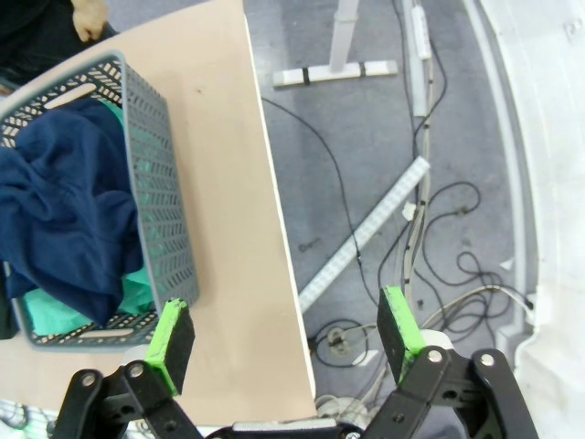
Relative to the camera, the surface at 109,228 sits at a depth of 25.9 cm.
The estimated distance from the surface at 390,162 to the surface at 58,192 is 119.5 cm.
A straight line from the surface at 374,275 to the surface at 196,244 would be 100.9 cm long.
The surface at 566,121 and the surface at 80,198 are 131.2 cm apart.
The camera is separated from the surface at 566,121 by 82.0 cm.
